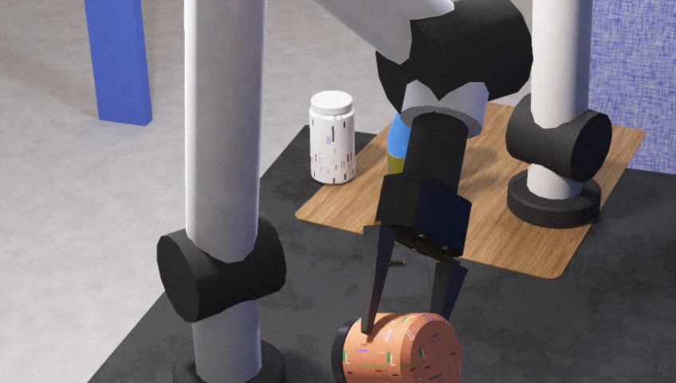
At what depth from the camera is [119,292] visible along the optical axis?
107.93 inches

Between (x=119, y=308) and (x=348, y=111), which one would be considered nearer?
(x=348, y=111)

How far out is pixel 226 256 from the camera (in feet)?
4.183

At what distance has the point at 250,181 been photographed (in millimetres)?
1234

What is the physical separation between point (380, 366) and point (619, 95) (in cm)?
214.4

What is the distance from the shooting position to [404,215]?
103.4cm

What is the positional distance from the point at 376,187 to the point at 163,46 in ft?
7.883

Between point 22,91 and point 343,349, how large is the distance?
9.759 feet

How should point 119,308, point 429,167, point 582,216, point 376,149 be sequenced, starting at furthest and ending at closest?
1. point 119,308
2. point 376,149
3. point 582,216
4. point 429,167

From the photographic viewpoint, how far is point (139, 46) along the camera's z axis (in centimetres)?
341.8

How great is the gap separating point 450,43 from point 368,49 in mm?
3004

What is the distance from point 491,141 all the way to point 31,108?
6.812ft

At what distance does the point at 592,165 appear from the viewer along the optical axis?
1720 mm

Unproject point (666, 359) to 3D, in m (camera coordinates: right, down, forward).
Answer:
(0.409, 0.209, 1.455)

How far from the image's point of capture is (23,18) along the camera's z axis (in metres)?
4.379

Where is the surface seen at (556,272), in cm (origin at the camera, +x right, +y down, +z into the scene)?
(30.5, 11.3, 163.0)

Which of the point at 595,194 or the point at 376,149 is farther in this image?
the point at 376,149

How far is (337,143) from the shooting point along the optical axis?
182.5cm

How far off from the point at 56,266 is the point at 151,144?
67.9cm

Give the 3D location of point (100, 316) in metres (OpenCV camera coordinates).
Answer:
(-0.542, 0.284, 2.656)

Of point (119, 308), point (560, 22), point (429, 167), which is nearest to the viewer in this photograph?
point (429, 167)

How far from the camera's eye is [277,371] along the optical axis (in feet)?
4.558

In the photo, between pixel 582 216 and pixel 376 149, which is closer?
pixel 582 216
